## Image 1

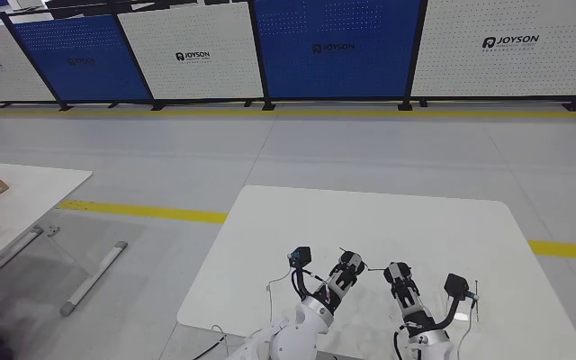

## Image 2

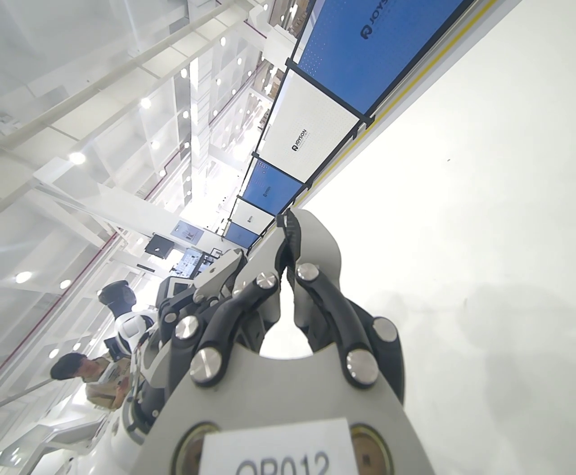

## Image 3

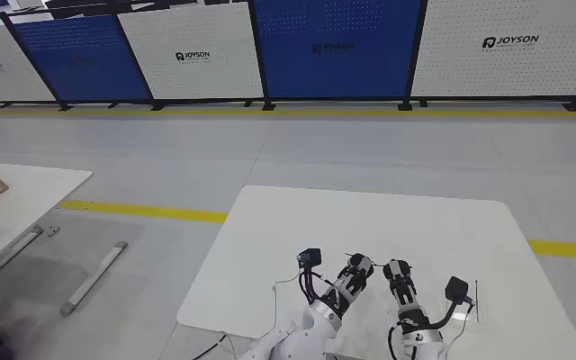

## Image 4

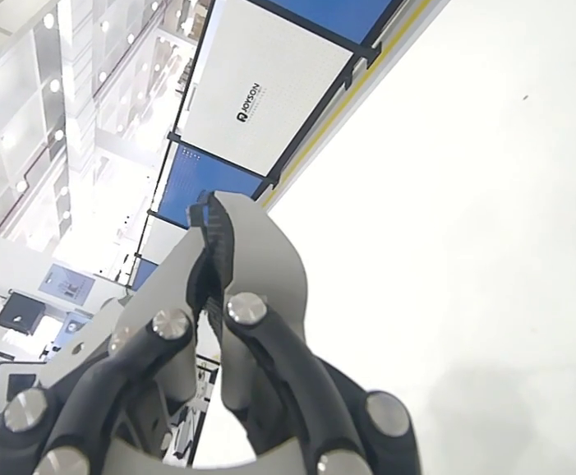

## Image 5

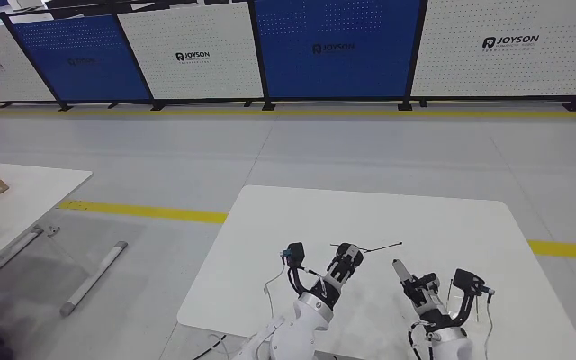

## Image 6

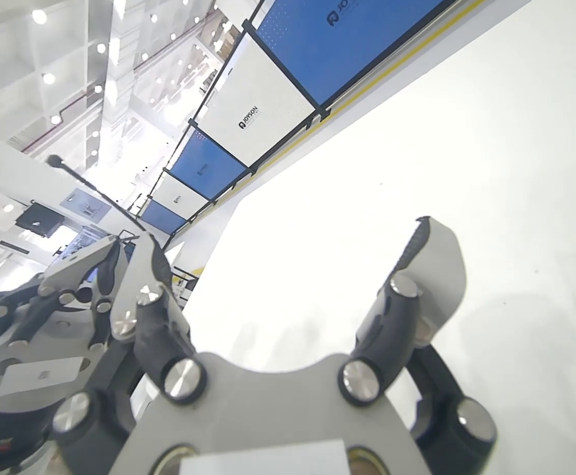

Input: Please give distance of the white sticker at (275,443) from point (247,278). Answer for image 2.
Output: roughly 5.8 cm
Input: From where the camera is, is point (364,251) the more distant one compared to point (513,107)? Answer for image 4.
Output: yep
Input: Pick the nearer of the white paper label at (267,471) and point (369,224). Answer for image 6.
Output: the white paper label at (267,471)
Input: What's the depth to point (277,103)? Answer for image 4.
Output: roughly 273.9 cm
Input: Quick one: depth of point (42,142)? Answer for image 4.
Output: roughly 550.6 cm
